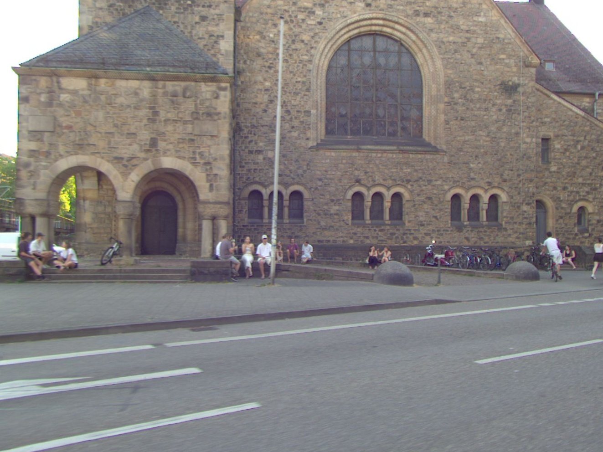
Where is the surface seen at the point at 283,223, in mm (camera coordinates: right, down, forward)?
(-932, -148, 22770)

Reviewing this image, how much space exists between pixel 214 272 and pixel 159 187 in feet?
30.3

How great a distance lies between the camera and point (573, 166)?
2616cm

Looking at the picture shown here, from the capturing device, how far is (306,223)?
22.9 metres

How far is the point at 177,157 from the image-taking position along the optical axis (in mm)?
15104

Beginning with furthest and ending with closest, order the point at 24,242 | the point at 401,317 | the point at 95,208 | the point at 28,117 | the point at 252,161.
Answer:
the point at 252,161
the point at 95,208
the point at 28,117
the point at 24,242
the point at 401,317

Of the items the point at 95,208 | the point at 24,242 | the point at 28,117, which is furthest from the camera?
the point at 95,208

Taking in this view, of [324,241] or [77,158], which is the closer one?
[77,158]

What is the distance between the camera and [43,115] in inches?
570

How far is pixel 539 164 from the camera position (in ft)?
85.1

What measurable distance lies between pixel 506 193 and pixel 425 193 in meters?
4.45

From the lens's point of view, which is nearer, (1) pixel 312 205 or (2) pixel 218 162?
(2) pixel 218 162

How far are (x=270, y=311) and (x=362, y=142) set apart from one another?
15861 millimetres

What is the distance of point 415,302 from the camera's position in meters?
11.1

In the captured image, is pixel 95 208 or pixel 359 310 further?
pixel 95 208

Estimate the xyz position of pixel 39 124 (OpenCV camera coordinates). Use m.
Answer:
(-8.63, -3.22, 14.45)

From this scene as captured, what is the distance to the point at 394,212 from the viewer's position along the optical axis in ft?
78.7

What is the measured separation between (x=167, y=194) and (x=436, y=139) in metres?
14.1

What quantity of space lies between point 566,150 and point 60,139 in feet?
84.4

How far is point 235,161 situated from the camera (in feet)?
73.6

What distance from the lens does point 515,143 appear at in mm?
24662

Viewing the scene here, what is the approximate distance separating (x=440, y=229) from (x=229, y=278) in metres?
14.0

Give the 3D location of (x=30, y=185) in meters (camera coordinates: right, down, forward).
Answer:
(-8.95, -1.27, 14.42)
